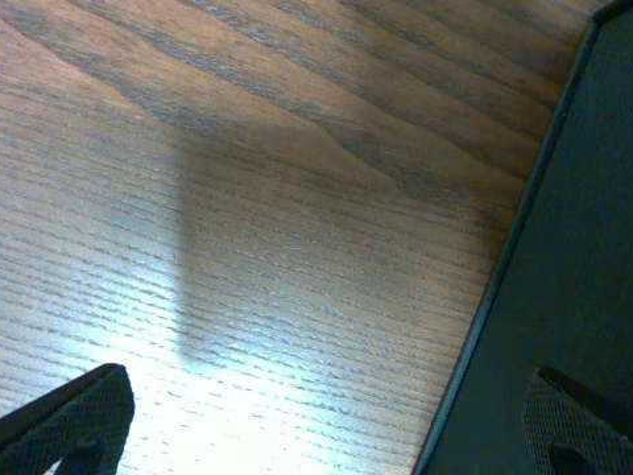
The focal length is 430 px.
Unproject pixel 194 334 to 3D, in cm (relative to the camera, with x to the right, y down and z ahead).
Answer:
(-4.1, 3.2, 14.4)

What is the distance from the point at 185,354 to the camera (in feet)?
0.47

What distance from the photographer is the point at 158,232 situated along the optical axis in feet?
0.46

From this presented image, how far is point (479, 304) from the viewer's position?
15.2cm

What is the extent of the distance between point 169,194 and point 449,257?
0.10 meters

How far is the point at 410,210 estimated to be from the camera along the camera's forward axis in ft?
0.48

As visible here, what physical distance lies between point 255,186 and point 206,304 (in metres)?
0.04

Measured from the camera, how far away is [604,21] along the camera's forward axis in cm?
13.9

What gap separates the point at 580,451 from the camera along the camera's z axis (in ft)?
0.24

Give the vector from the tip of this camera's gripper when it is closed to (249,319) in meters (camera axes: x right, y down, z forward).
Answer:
(-0.023, -0.006, 0.050)

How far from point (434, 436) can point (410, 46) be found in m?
0.14

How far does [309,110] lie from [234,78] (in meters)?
0.03

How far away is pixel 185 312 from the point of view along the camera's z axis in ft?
0.47

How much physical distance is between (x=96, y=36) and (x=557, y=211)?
0.499 ft

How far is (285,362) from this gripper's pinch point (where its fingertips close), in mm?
55

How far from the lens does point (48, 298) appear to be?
13.8 centimetres

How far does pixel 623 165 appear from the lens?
11.1cm

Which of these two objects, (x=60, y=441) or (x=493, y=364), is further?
(x=493, y=364)

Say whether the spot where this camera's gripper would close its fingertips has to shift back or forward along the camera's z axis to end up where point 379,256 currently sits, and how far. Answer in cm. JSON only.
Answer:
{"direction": "forward", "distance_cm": 5.2}

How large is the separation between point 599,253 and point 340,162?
0.08m

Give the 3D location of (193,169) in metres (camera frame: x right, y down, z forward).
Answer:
(-0.040, -0.022, 0.138)

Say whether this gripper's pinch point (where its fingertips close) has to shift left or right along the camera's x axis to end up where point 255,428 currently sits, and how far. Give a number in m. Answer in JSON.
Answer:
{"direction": "left", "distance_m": 0.022}

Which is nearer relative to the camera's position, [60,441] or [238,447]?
[60,441]

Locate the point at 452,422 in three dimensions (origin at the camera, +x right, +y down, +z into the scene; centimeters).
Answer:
(4.8, 6.5, 14.9)
